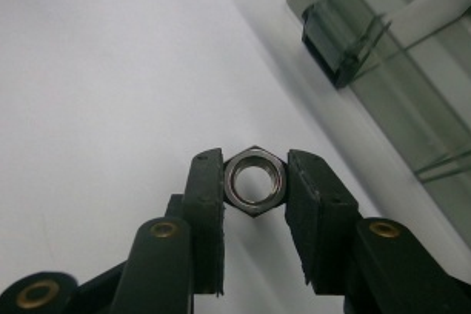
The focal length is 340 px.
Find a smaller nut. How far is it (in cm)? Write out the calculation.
Pixel: (253, 157)
Endpoints: (255, 146), (255, 214)
Size in pixels = 214 - 146 = 68 px
Real size ≈ 1.9 cm
Distance from the camera = focal length × real size / size in pixels = 340 × 1.9 / 68 = 9.5 cm
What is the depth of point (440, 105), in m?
0.10
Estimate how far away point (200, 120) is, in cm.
14.2
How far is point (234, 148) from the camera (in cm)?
13.8
